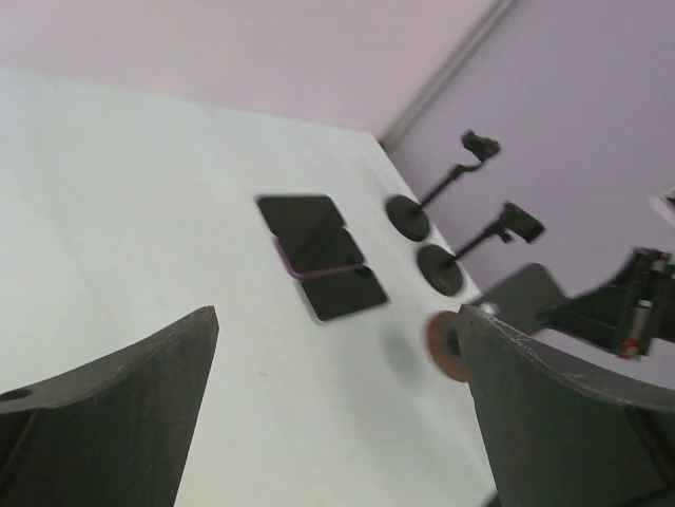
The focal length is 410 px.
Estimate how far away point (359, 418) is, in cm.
48.7
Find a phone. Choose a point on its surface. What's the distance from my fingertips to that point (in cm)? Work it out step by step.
Where the fingertips would meet: pixel (335, 306), depth ≈ 14.9 cm
Phone: pixel (335, 295), depth ≈ 58.2 cm
Ahead = object depth - fingertip depth = 58.2 - 14.9 = 43.3 cm
Right of the fingertips ≈ -0.5 cm
Down from the fingertips ≈ 3.6 cm
Distance = sqrt(ahead^2 + right^2 + down^2) = sqrt(43.3^2 + (-0.5)^2 + 3.6^2) = 43.5 cm
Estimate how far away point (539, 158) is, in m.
0.789
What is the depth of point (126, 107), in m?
0.580
